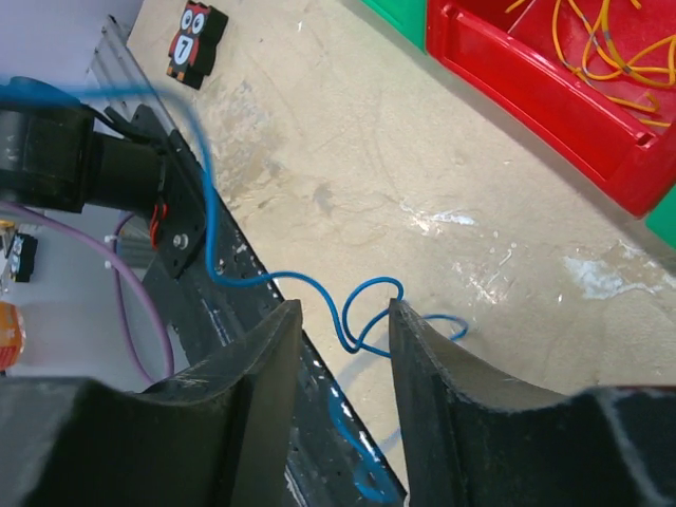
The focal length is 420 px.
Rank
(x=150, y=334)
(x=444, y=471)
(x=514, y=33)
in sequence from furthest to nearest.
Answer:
(x=150, y=334), (x=514, y=33), (x=444, y=471)

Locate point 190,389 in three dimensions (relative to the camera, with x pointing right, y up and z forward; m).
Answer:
(-0.026, -0.022, 0.069)

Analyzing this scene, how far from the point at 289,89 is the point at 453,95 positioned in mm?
133

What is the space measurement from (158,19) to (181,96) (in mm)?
120

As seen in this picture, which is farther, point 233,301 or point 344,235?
point 233,301

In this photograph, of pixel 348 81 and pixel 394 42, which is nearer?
pixel 394 42

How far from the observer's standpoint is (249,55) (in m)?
0.34

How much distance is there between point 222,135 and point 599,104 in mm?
291

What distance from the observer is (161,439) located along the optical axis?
4.6 centimetres

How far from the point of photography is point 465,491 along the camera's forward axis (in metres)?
0.06

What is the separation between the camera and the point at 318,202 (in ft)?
0.90

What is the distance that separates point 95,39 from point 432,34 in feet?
1.78

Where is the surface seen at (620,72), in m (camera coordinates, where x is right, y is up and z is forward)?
(0.112, 0.076, 0.167)

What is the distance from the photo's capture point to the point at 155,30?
450 millimetres

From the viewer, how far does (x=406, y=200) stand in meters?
0.23

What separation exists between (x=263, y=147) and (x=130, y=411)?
0.29m

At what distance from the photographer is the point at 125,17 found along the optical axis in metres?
0.53

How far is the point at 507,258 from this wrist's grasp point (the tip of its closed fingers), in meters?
0.09

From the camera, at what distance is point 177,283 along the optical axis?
360 millimetres

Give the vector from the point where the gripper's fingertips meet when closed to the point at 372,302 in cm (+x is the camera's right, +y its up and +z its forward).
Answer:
(1.6, -0.7, 9.0)

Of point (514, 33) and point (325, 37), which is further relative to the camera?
point (325, 37)

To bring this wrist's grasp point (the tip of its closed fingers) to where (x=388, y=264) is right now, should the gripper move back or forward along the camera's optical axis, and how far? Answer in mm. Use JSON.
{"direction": "forward", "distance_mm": 85}

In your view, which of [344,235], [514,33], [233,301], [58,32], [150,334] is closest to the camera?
[514,33]

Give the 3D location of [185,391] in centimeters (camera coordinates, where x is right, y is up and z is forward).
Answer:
(-2.6, -2.1, 6.7)

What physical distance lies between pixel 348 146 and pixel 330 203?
0.123 feet

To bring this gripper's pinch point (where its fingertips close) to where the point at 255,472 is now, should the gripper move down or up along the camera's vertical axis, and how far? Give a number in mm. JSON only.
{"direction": "down", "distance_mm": 22}

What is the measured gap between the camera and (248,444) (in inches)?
2.83
